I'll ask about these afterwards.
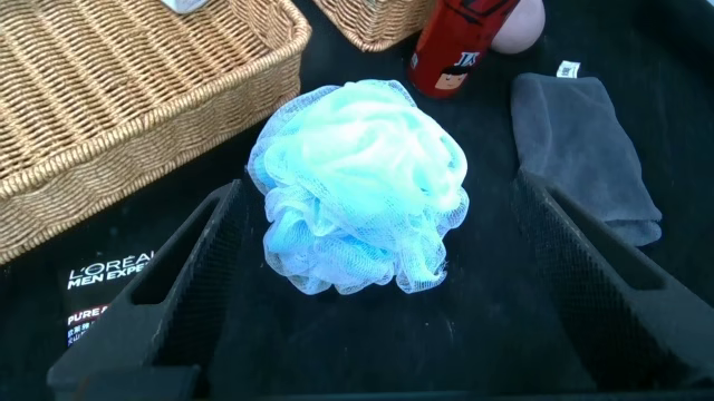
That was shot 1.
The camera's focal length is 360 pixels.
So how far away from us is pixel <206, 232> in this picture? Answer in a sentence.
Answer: Along the camera's viewing axis, pixel <206, 232> is 9.1 centimeters out.
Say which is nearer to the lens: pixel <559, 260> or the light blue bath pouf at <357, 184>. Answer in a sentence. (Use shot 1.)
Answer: Comparing how far pixel <559, 260> and the light blue bath pouf at <357, 184> are from the camera, the nearer is pixel <559, 260>.
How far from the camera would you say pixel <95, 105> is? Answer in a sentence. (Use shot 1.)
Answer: The distance from the camera to pixel <95, 105> is 27.4 centimeters.
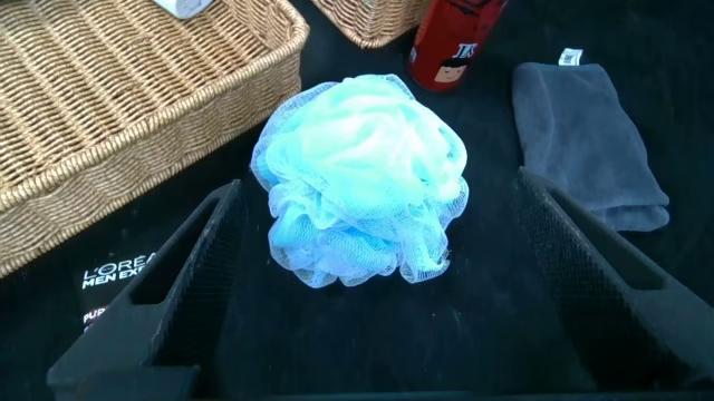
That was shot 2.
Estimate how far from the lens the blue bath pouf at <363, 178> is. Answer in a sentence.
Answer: The blue bath pouf at <363, 178> has a depth from the camera of 19.6 centimeters.
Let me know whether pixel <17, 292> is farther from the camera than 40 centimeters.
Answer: No
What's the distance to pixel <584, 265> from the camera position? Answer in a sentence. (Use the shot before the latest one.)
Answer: The distance between the camera and pixel <584, 265> comes out to 8.4 centimeters.
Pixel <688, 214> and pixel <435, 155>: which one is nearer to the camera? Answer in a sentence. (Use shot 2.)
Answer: Looking at pixel <688, 214> and pixel <435, 155>, what sits nearer the lens is pixel <435, 155>.
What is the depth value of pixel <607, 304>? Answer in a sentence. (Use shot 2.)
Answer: Pixel <607, 304> appears at a camera distance of 7.7 centimeters.
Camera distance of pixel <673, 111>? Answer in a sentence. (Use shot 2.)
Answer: The distance from the camera to pixel <673, 111> is 39.2 centimeters.
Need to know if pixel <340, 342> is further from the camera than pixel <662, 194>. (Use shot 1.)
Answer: No
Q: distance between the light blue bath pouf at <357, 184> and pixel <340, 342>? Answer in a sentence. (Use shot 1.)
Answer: In the real scene, the light blue bath pouf at <357, 184> and pixel <340, 342> are separated by 12.3 centimeters, point to point.
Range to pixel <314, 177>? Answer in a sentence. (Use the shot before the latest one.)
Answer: The distance between the lens and pixel <314, 177> is 19.6 centimeters.
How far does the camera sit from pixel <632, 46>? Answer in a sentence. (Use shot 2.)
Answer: Along the camera's viewing axis, pixel <632, 46> is 42.3 centimeters out.
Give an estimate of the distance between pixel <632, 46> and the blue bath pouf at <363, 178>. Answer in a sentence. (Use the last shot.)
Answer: Pixel <632, 46> and the blue bath pouf at <363, 178> sit about 43.3 centimeters from each other.
